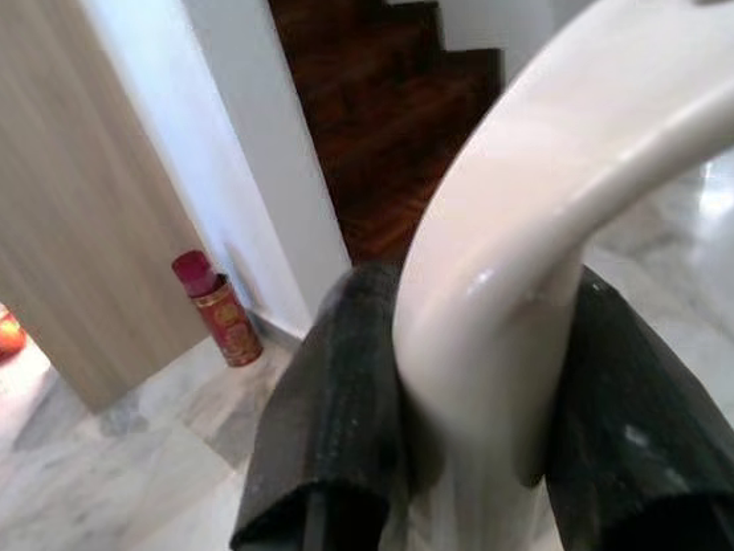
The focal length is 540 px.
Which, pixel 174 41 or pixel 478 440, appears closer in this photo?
pixel 478 440

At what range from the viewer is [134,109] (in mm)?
1198

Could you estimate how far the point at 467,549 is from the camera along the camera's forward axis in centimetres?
8.1

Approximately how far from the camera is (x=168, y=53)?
36.61 inches

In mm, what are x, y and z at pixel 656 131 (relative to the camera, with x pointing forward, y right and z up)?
(71, 39, 19)

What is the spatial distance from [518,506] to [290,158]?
3.161ft

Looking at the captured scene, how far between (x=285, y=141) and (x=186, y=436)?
2.243 ft

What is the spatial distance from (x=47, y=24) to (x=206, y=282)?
587mm

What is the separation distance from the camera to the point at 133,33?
3.208ft

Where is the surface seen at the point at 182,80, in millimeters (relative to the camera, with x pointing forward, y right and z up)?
(945, -323, 342)

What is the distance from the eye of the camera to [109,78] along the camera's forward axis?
1.150m

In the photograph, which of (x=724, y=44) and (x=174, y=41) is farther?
(x=174, y=41)

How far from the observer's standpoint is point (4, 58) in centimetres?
102.5

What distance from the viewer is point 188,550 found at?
0.948 meters

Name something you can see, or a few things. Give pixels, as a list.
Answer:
- white dustpan handle (541,229)

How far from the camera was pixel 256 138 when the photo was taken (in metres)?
0.945

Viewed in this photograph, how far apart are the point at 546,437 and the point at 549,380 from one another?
0.033 feet
